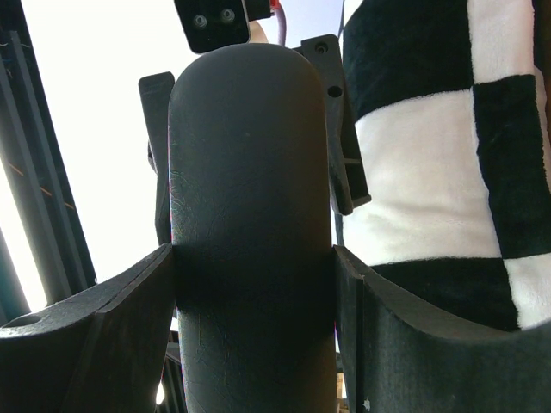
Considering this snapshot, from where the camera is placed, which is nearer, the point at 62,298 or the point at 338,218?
the point at 338,218

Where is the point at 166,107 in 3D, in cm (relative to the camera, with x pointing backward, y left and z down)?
(-21.2, 6.3, -5.7)

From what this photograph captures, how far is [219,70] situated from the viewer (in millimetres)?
124

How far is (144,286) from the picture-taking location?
0.335 ft

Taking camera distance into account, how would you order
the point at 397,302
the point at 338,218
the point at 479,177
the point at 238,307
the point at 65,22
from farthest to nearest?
the point at 65,22
the point at 338,218
the point at 479,177
the point at 238,307
the point at 397,302

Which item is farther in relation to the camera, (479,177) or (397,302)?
(479,177)

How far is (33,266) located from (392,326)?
9.904 feet

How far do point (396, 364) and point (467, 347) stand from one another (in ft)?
0.096

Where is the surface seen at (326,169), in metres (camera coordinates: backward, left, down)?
(-0.135, -0.019, -0.014)

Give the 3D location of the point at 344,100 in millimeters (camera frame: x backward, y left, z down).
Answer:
(-219, -41, -63)

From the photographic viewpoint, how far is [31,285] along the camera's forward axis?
8.327ft

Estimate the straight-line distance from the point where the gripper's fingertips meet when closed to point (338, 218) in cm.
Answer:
27.5

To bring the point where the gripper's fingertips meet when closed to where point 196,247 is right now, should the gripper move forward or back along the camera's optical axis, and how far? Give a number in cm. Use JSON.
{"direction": "back", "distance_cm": 2.4}

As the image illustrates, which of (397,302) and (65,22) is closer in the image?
(397,302)

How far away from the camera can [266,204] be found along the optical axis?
0.120 meters

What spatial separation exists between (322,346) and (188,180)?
0.074 meters

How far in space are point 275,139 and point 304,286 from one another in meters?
0.049

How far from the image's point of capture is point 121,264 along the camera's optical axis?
3.482ft

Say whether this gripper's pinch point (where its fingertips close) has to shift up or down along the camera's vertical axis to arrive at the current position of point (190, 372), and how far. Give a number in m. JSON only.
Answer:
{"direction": "down", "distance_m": 0.040}

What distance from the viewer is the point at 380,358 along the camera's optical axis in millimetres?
83

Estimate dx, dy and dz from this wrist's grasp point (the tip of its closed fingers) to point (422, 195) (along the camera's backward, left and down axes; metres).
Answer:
(-0.154, -0.128, -0.027)

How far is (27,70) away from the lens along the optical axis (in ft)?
7.928

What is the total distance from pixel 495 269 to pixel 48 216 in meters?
2.926

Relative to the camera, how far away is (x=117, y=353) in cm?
8.5

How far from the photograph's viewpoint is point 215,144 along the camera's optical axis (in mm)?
123

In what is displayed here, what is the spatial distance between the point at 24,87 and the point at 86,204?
196.4 cm

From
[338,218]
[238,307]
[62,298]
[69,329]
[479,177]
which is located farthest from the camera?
[62,298]
